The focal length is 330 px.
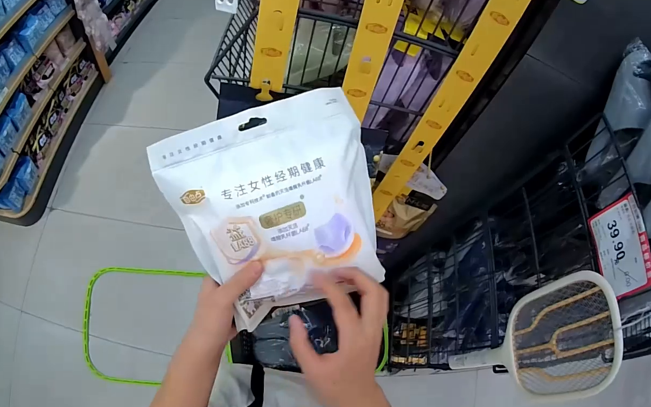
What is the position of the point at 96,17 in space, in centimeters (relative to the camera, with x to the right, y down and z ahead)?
(-123.4, -106.2, 129.7)

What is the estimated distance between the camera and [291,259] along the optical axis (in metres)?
0.32

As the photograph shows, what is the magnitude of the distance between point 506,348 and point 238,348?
75.8 centimetres

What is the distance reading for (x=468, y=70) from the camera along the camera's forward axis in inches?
18.29

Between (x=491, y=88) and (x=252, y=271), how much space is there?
0.46 metres

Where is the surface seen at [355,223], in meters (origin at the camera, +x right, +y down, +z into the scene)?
(0.030, 0.021, 0.338)

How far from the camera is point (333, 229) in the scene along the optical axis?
32.8cm

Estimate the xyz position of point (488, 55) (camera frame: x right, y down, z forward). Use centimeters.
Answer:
(25.5, -22.2, 42.5)

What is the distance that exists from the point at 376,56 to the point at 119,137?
169.8 cm

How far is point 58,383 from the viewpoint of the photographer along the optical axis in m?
0.93

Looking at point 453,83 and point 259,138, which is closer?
point 259,138

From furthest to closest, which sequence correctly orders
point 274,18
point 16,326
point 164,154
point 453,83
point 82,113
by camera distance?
point 82,113, point 16,326, point 453,83, point 274,18, point 164,154

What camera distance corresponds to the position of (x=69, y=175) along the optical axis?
4.679 ft

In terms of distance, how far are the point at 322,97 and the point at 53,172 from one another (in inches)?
71.10

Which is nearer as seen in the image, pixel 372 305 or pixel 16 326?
pixel 372 305

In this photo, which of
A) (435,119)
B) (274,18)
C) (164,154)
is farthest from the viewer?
(435,119)

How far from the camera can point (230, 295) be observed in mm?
317

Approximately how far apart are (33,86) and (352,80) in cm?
168.1

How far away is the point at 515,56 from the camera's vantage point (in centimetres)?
41.2

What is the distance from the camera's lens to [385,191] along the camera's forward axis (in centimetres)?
75.9

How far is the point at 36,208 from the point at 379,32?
72.84 inches

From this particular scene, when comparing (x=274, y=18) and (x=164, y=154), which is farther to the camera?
(x=274, y=18)

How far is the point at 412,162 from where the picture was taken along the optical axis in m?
0.67
